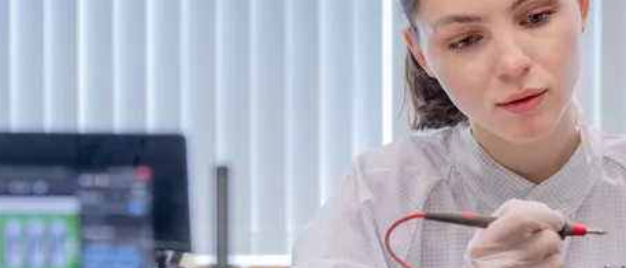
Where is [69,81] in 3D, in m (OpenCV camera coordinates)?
(-0.55, -0.12, 2.64)

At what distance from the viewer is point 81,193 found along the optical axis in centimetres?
61

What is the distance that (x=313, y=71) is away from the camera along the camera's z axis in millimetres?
2645

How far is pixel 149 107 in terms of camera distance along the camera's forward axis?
264 centimetres

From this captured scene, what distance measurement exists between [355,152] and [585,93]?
1.74ft

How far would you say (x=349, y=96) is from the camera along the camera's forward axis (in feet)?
8.66

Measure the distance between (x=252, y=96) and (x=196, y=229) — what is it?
1.97 meters

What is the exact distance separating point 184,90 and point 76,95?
24 centimetres

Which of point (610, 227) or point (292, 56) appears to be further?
point (292, 56)

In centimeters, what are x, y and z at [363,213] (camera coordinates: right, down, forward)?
(6, 10, 142)

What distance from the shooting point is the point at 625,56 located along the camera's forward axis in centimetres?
261

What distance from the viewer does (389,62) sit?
2.63 m

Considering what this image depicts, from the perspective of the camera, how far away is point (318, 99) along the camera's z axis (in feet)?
8.67

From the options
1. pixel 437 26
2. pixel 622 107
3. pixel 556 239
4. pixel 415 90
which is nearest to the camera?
pixel 556 239

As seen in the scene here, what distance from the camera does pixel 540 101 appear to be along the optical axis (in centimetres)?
127

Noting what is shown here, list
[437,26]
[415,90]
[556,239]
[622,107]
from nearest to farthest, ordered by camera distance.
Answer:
1. [556,239]
2. [437,26]
3. [415,90]
4. [622,107]

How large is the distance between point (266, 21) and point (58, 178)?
2053 millimetres

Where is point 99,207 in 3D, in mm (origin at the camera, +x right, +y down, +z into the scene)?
(-113, 39, 616)

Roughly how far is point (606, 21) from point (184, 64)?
948mm

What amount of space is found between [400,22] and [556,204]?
125cm

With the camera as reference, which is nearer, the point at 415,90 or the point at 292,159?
the point at 415,90

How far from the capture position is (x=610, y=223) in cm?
142

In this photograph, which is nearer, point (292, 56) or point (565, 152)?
point (565, 152)
